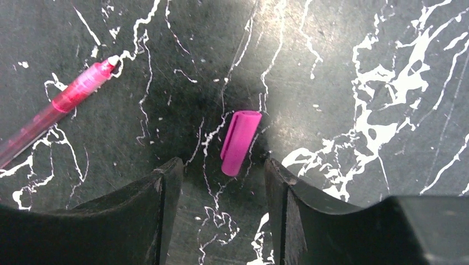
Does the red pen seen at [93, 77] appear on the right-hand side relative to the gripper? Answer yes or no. No
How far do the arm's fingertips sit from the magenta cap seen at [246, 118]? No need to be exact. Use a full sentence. The gap between the jaw tips and the magenta cap is about 3 cm.
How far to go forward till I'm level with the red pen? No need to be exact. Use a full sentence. To be level with the red pen, the gripper must still advance 2 cm.
